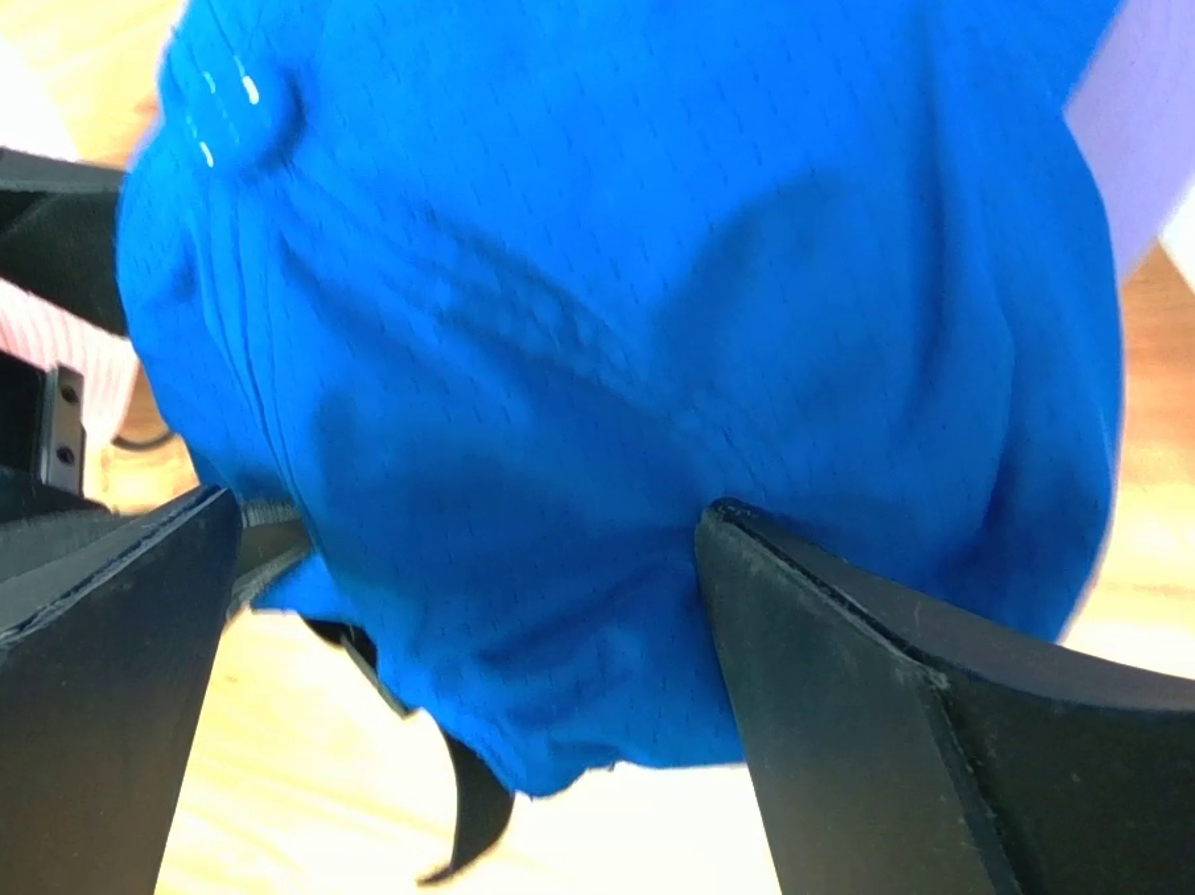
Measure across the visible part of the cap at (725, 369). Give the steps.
True span ≈ 16.0 cm
Edge pixels: (147, 369), (1120, 369)
Apparent span = 1120 − 147 = 973 px
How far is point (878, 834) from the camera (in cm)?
8.5
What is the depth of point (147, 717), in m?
0.112
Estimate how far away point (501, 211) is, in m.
0.120
